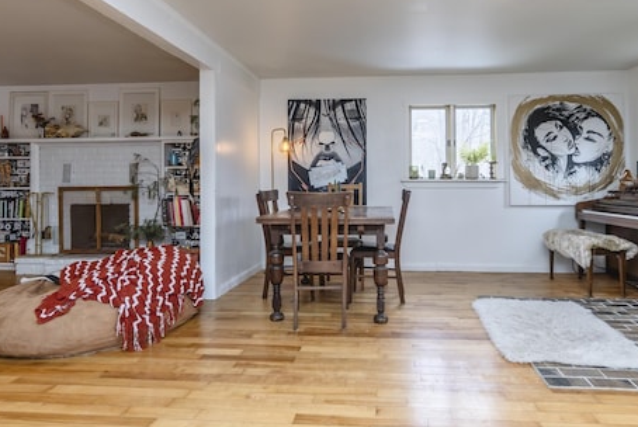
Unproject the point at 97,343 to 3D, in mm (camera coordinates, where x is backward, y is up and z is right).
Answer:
(-2640, -762, -1289)

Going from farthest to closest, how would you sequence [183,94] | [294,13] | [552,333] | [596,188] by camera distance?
[183,94] > [596,188] > [294,13] > [552,333]

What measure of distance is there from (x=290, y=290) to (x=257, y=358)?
1713 mm

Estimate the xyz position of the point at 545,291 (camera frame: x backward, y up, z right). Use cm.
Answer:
(-392, -72, 210)

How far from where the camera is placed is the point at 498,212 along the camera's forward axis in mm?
4931

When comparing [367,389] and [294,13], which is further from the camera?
[294,13]

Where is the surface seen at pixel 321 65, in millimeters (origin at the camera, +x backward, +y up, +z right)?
(-4573, 1549, 31)

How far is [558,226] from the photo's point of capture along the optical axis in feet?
15.8

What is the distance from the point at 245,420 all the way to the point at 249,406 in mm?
118

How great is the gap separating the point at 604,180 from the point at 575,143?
52cm

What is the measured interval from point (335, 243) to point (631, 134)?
150 inches

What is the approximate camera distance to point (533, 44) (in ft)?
12.5

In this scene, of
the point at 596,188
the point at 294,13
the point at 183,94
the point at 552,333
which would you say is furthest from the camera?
the point at 183,94

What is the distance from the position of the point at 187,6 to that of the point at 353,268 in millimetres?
2349

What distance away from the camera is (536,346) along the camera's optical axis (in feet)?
8.19

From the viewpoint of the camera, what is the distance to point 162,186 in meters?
5.52

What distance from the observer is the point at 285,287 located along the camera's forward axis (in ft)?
14.1

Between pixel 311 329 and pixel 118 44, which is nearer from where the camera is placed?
pixel 311 329

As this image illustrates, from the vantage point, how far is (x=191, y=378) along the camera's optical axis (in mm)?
2255

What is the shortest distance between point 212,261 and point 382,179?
2.21 meters

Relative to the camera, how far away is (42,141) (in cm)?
563

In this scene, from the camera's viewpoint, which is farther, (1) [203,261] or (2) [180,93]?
(2) [180,93]

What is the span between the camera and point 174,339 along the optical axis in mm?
2883
